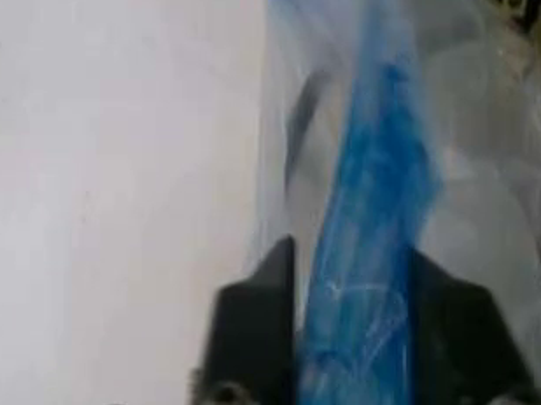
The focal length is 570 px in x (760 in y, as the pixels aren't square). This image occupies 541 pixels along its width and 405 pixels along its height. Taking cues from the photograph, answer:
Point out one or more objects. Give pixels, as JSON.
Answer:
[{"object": "bag", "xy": [375, 258]}]

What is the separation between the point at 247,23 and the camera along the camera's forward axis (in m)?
0.64

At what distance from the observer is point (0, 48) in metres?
0.53

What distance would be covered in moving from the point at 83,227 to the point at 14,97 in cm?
10.8

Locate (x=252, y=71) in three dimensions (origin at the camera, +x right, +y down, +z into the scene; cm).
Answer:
(-1.7, -10.4, 62.3)

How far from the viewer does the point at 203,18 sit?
620 mm

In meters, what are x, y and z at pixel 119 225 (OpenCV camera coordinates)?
(-0.133, 0.017, 0.512)

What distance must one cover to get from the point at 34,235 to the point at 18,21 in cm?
16.0

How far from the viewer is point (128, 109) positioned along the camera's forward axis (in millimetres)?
553

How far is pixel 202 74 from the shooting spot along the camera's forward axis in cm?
59.5

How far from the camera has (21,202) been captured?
1.603 ft

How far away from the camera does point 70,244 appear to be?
19.33 inches

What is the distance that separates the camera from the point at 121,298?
1.610 feet

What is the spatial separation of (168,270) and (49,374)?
0.12 meters
